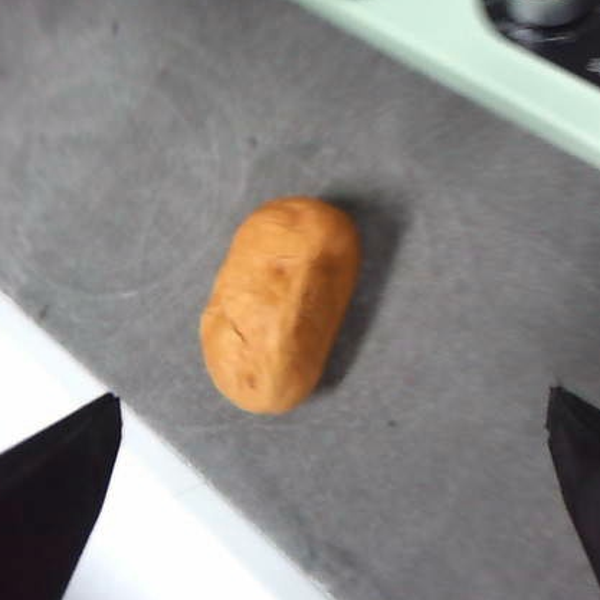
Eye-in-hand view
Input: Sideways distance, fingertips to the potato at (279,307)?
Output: 2.2cm to the left.
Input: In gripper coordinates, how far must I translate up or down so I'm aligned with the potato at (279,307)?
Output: 3.6cm down.
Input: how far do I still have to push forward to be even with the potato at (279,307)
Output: 12.2cm.
